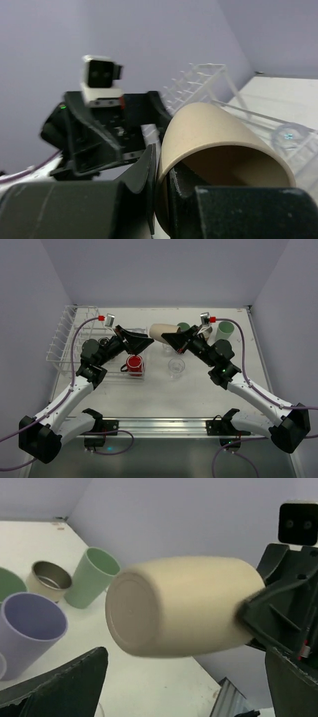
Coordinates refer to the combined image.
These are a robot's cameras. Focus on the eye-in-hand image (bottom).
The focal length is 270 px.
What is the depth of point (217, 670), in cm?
88.4
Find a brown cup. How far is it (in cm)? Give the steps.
Pixel: (50, 577)
Edge pixels: (30, 573), (68, 588)
Span in pixels = sqrt((68 - 30)**2 + (588 - 573)**2) = 41 px
Physical span ~ 7.8 cm
Distance from the camera = focal length * physical span / span in pixels = 270 * 7.8 / 41 = 51.4 cm
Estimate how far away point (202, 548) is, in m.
0.78
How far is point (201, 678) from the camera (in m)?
0.80
